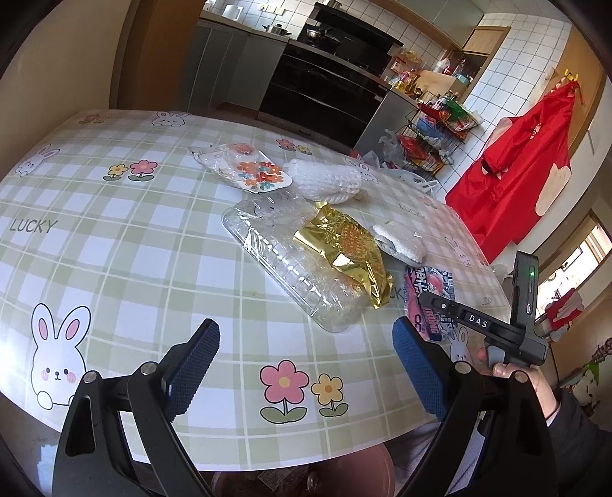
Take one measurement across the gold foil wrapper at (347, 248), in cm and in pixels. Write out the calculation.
True size ≈ 11.4 cm
Edges: (313, 217), (391, 287)
Apparent size = √((391 - 313)² + (287 - 217)²) = 105 px
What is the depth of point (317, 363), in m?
0.195
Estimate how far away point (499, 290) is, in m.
0.515
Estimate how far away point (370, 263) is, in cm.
24.2
